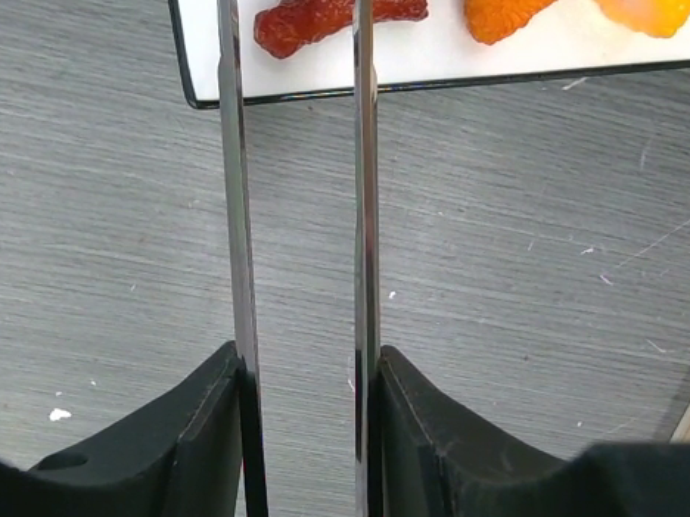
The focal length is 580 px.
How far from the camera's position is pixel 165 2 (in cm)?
20.6

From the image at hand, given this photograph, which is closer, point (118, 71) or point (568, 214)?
point (118, 71)

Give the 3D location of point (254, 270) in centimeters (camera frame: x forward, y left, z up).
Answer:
(24.9, 3.9, -0.5)

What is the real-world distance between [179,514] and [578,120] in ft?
0.709

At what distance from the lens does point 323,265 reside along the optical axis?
0.824ft

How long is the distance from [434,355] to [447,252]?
2.06 inches

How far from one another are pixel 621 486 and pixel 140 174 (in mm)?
223

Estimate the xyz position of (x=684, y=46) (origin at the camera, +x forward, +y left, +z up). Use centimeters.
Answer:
(20.6, -11.6, 7.3)

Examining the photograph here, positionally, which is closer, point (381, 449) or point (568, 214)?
point (381, 449)

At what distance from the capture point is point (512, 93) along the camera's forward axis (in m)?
0.229

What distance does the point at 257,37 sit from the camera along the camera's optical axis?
0.615ft

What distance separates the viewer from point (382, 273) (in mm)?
254

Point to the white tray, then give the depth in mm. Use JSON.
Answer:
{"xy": [474, 59], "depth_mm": 206}

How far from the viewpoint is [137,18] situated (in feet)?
0.681

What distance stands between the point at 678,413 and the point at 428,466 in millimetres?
279

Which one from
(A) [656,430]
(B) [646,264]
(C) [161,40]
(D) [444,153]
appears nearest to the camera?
(C) [161,40]

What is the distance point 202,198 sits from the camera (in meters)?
0.235

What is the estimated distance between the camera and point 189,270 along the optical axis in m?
0.247
